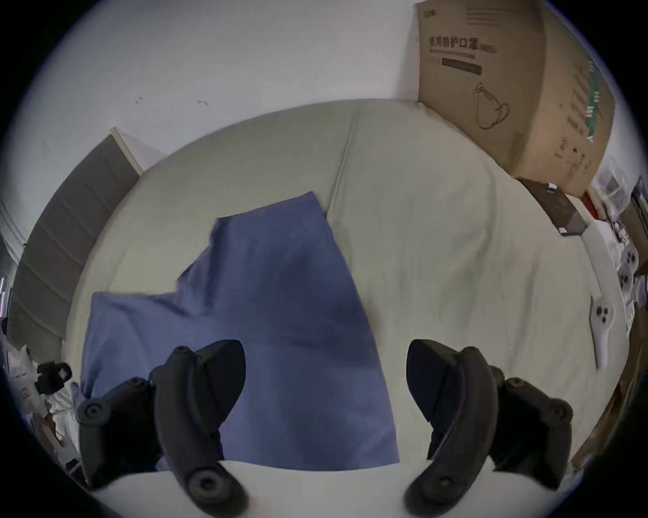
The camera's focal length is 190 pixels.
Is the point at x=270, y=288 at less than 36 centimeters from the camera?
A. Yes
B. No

A. Yes

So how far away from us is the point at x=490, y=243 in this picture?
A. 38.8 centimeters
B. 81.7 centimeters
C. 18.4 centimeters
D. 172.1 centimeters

C. 18.4 centimeters

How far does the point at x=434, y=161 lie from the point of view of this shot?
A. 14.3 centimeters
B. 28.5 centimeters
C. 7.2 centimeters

B. 28.5 centimeters

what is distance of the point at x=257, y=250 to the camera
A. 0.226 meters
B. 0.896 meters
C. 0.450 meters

A. 0.226 meters

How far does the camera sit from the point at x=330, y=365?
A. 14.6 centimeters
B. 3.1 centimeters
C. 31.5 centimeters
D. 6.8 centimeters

A. 14.6 centimeters

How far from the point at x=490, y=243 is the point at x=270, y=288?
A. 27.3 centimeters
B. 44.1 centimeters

A. 27.3 centimeters

